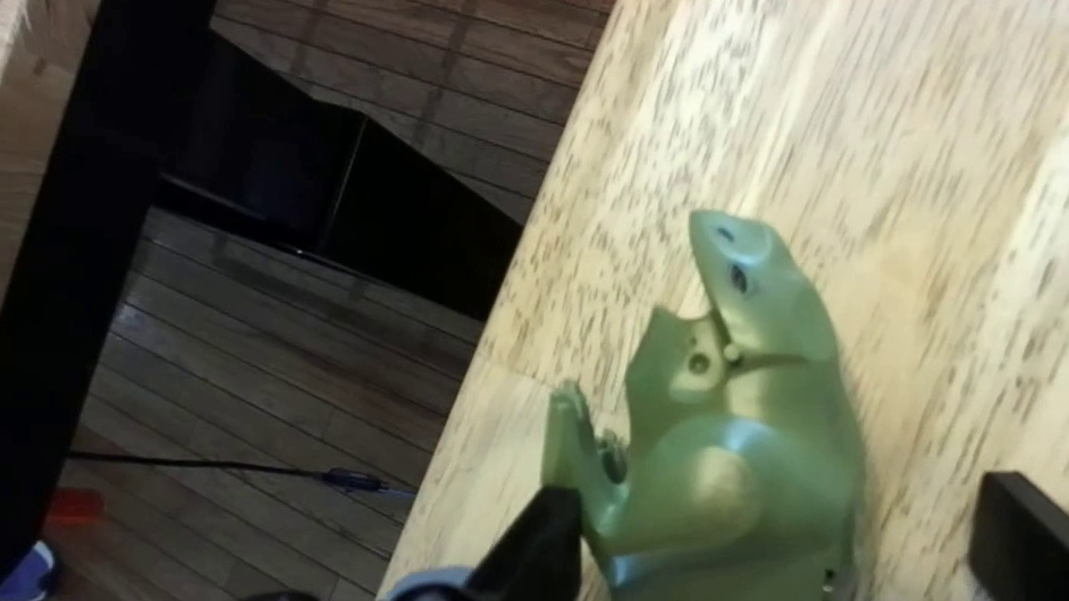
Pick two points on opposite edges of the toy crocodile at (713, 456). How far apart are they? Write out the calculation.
Actual size ~ 5.4 cm
Opposite edges: (579, 491), (856, 420)
Apparent size = sqrt((856 - 579)**2 + (491 - 420)**2) = 286 px
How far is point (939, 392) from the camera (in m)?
0.171
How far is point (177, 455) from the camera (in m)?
1.269
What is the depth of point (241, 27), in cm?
129.3
